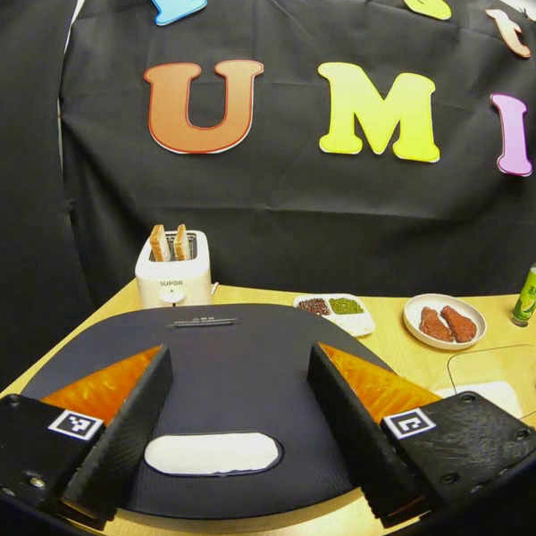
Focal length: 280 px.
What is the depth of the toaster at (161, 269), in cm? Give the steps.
Real span ≈ 12.1 cm
Endpoints: (135, 271), (209, 266)
Span in the image = √((209 - 135)² + (271 - 266)²) = 74 px
Distance = focal length × real span / span in the image = 280 × 12.1 / 74 = 45.8 cm
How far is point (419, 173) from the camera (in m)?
0.628
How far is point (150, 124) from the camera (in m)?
0.643
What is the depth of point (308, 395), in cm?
12.7
